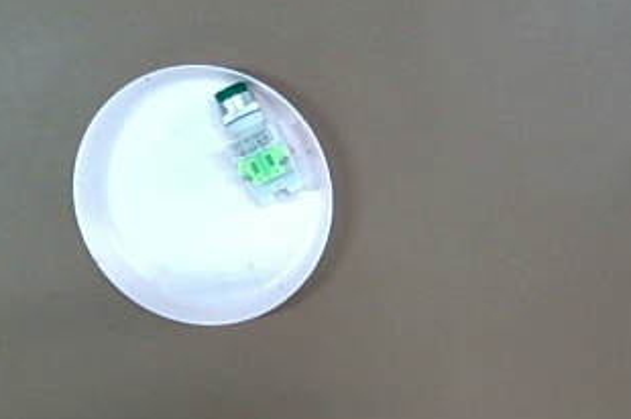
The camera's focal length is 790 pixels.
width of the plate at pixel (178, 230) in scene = 183 millimeters.
